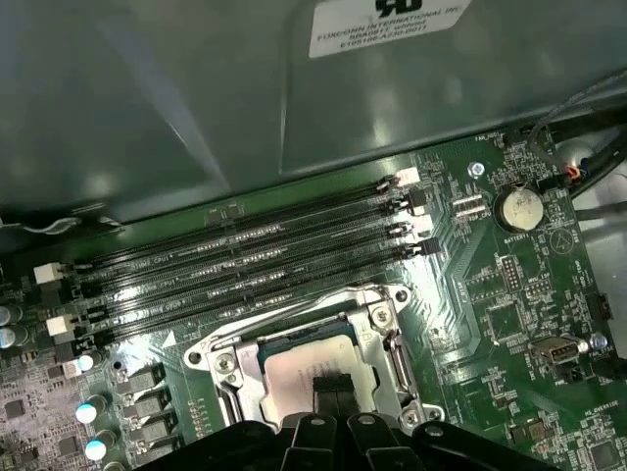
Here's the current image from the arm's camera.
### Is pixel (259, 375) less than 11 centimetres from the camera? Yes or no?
no

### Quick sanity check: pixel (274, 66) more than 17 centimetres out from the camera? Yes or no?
no

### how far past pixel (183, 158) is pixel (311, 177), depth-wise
by 6 centimetres

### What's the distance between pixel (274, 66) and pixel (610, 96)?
Looks like 20 centimetres.

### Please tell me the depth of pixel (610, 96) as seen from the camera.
It's about 19 centimetres away.

